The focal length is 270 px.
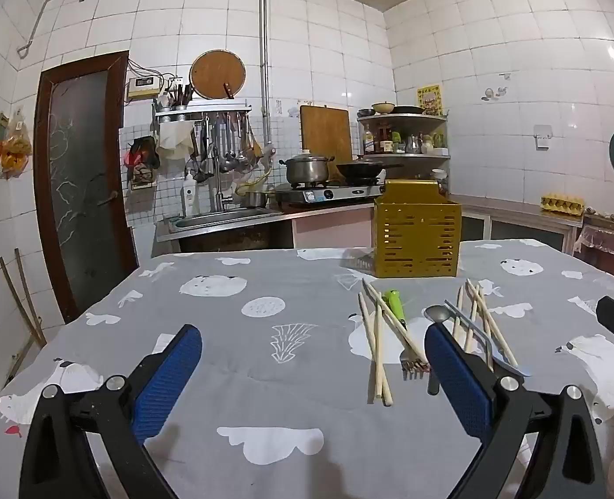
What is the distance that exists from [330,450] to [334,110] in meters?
2.123

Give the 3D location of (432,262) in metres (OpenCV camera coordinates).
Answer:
(0.221, 0.023, 0.442)

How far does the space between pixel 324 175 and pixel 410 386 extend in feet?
4.671

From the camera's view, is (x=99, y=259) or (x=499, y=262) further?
(x=99, y=259)

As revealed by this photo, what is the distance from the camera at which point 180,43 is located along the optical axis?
123.2cm

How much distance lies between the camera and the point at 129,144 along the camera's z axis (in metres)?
1.261

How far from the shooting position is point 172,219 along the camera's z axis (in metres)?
1.409

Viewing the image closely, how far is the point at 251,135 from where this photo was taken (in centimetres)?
160.0

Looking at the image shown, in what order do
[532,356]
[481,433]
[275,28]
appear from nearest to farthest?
[481,433], [532,356], [275,28]

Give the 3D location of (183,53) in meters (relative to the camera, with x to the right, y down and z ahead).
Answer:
(-0.793, -1.250, 1.269)

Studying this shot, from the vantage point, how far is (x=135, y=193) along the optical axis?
4.445 ft

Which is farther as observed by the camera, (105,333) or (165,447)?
(105,333)

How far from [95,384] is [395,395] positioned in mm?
300

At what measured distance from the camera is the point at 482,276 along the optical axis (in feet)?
1.352

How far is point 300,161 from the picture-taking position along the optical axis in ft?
4.803

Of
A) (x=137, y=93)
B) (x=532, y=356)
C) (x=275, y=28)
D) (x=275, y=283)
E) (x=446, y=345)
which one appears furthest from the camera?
(x=275, y=28)

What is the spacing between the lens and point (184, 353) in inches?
3.53

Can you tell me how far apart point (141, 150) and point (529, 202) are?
2.517 meters

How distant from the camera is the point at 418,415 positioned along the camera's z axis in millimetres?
174

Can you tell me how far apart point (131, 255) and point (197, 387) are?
1.541 metres

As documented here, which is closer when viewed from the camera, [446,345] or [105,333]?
[446,345]

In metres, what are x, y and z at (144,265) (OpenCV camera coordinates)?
(-0.381, 0.038, 0.554)

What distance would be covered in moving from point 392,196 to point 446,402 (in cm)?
39.2
